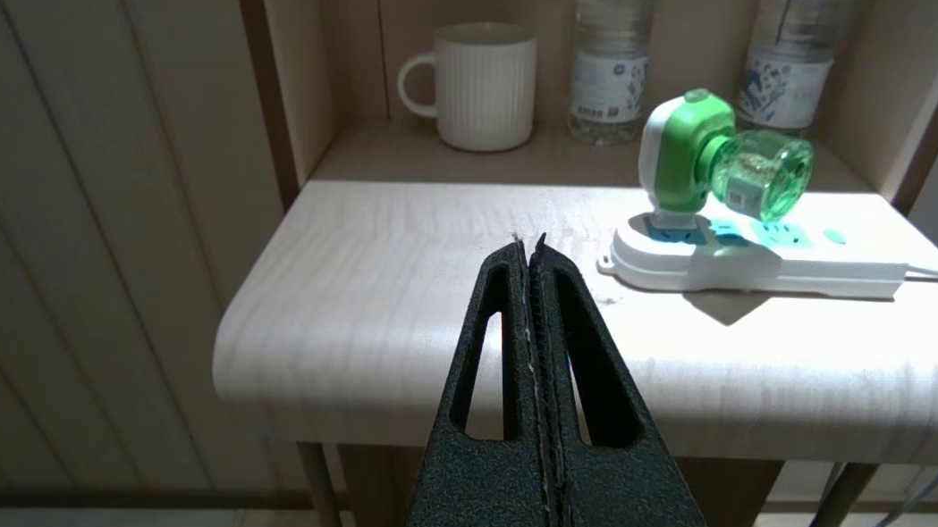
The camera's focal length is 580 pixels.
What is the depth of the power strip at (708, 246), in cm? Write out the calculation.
Physical span ≈ 15.7 cm
Edge pixels: (611, 243), (882, 253)
Span in the image = √((882 - 611)² + (253 - 243)²) = 271 px
Depth = focal length × physical span / span in the image = 580 × 15.7 / 271 = 33.6 cm
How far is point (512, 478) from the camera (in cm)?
7.9
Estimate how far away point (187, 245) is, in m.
0.660
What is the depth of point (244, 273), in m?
0.685
